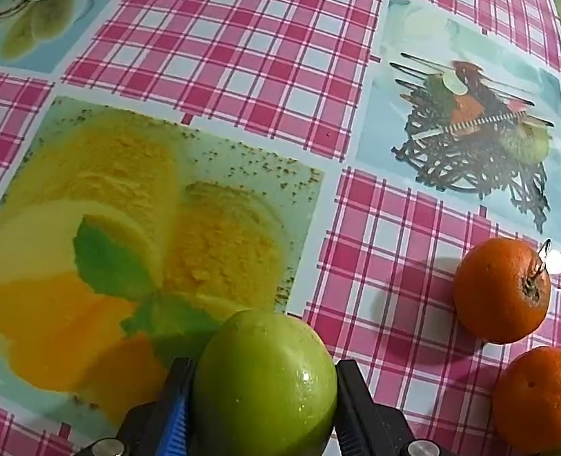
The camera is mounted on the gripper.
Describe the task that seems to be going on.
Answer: A gripper seems to be picking up or placing a piece of fruit on a table.
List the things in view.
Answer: A round green fruit between dark gripper fingers, two orange fruits, and a pink and white checked tablecloth printed with food pictures.
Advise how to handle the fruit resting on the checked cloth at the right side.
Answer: Grip each one gently around its sides so the skin isn't bruised and it doesn't roll away.
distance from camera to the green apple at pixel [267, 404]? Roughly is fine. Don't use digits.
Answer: Nine centimetres.
